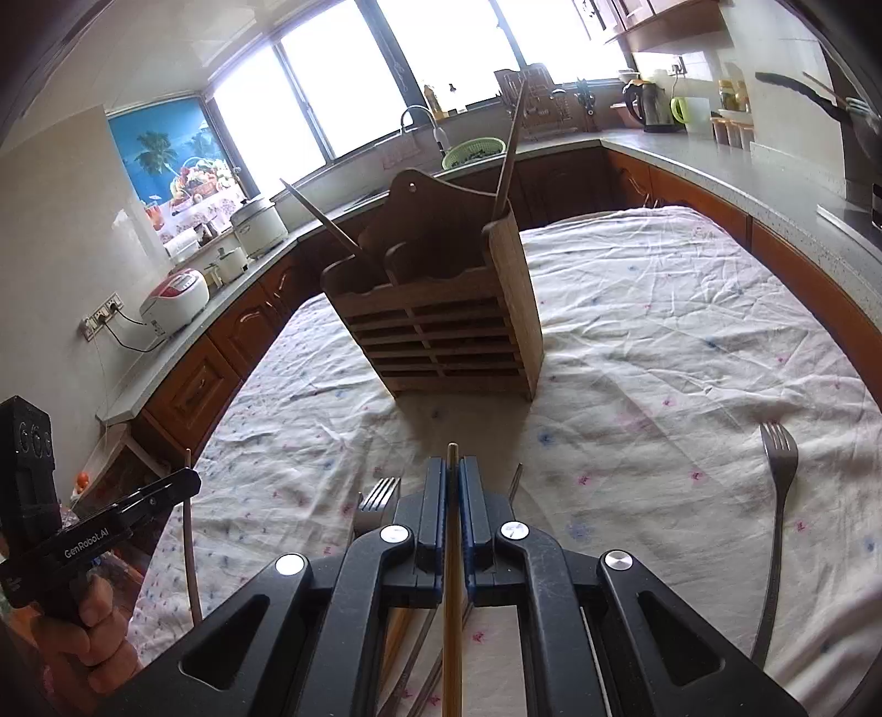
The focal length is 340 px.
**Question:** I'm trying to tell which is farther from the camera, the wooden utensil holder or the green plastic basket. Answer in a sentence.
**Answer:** The green plastic basket lies farther out.

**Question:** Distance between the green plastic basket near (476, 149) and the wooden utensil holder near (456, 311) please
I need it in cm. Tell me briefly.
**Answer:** 156.2 cm or so.

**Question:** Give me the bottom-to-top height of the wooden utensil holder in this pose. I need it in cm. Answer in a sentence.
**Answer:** It's 16.4 cm tall.

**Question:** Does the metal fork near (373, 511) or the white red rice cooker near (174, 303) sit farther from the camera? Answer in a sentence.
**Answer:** I'd go with the white red rice cooker.

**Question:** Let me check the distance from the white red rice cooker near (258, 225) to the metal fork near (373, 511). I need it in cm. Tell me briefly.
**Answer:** Around 178.3 cm.

